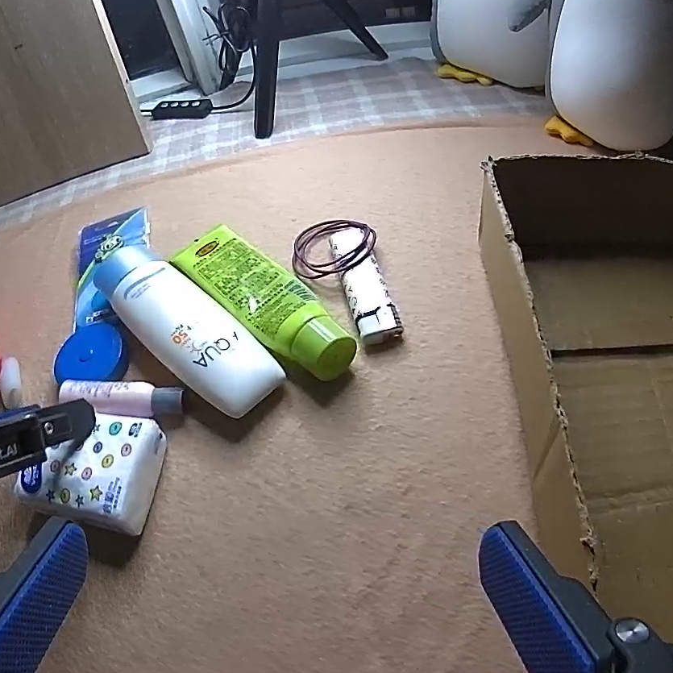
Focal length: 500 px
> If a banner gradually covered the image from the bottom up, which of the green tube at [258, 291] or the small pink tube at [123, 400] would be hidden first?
the small pink tube
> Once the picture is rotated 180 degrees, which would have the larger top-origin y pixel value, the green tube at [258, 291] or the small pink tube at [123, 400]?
the green tube
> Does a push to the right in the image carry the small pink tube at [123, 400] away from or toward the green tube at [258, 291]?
toward
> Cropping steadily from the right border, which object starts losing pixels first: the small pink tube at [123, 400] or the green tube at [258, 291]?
the green tube
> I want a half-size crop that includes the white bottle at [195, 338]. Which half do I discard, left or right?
right
